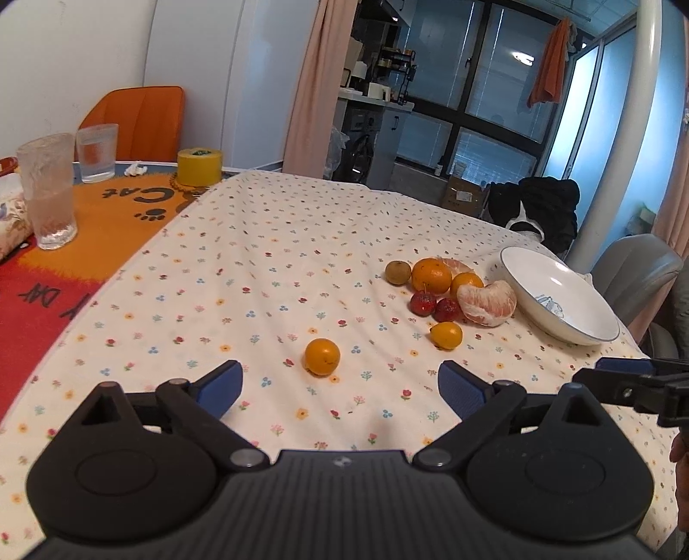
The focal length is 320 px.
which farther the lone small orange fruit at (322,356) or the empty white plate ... the empty white plate
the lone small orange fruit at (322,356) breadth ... 2.6 centimeters
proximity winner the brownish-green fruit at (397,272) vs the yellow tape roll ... the brownish-green fruit
